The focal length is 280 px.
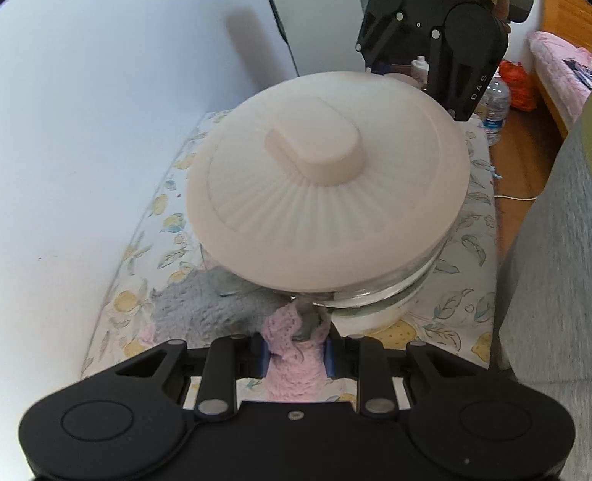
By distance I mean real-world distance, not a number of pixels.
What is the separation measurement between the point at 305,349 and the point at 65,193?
1.138ft

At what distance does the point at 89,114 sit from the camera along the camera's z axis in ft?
0.904

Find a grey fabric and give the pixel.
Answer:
(557, 278)

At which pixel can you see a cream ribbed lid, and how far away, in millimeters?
[328, 190], 111 millimeters

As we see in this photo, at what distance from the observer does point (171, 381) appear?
70mm

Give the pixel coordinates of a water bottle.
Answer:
(496,106)

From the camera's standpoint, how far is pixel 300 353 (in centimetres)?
10.7

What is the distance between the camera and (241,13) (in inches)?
19.79

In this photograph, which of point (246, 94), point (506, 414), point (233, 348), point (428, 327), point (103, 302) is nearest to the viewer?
point (506, 414)

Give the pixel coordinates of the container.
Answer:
[373, 293]

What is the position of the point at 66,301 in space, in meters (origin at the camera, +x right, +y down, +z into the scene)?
(-0.299, 0.074, 0.277)

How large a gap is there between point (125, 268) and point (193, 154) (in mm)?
196

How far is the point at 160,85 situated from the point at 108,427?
0.475 m

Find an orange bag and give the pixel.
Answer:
(520, 87)

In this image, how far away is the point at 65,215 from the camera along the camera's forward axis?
0.887ft

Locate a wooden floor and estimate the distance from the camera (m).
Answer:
(526, 163), 1.054 m

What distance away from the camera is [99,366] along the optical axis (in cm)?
27.7

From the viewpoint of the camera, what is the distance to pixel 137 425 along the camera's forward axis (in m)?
0.045

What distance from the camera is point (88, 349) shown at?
11.63 inches

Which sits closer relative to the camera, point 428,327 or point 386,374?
point 386,374

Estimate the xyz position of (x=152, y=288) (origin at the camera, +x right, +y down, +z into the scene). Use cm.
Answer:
(-17.3, 5.6, 30.9)

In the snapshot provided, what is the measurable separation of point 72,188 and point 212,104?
315mm

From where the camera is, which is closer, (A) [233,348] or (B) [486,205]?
(A) [233,348]
